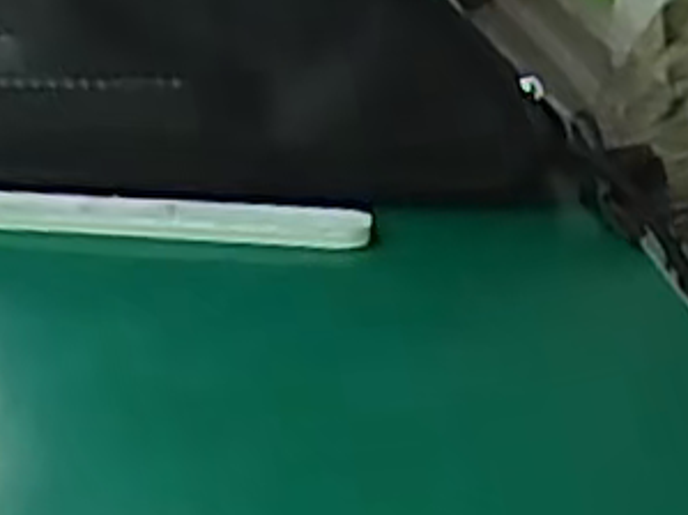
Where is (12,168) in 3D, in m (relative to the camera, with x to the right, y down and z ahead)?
(-0.128, -0.034, 0.588)

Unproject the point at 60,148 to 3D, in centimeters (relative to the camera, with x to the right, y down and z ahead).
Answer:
(-10.9, -4.2, 58.4)

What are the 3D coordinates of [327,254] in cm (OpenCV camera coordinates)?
(-0.6, -0.1, 55.5)

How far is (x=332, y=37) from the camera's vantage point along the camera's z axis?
57.2 cm

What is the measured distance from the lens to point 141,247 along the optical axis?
1.859 ft

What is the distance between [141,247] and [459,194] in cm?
12.2

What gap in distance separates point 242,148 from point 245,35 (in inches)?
1.67

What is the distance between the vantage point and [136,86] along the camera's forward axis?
57.5 centimetres

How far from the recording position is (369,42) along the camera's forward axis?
1.885 ft

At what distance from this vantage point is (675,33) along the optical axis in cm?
156.3

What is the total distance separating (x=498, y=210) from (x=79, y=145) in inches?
6.43

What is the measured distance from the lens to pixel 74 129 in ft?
1.906

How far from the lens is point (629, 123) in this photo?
1599 millimetres

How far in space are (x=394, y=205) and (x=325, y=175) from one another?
3.0cm

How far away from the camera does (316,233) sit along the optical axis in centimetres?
56.1

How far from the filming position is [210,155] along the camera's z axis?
59.0 cm
